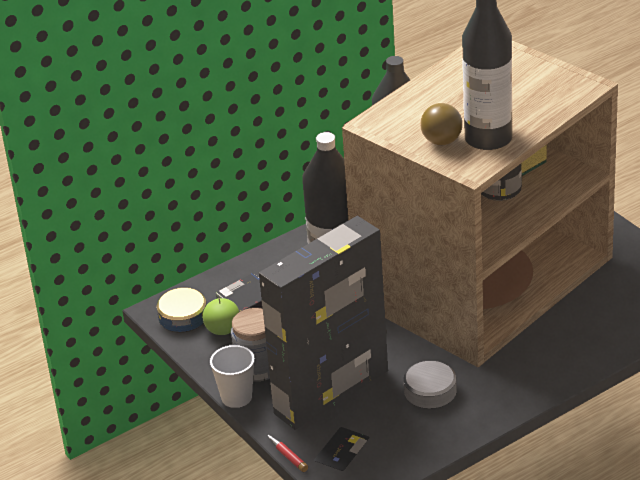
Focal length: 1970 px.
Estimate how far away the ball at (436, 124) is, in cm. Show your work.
Real span ~ 6.6 cm
Opposite edges: (420, 124), (462, 124)
Span in the image = 462 - 420 = 42 px
Distance from the camera = focal length * real span / span in the image = 1970 * 6.6 / 42 = 309.6 cm
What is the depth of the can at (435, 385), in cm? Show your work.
Real span ~ 8.2 cm
Opposite edges: (404, 385), (455, 385)
Span in the image = 455 - 404 = 51 px
Distance from the camera = focal length * real span / span in the image = 1970 * 8.2 / 51 = 316.7 cm
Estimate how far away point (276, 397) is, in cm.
314.1
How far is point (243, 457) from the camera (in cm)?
399.2
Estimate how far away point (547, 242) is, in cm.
346.0
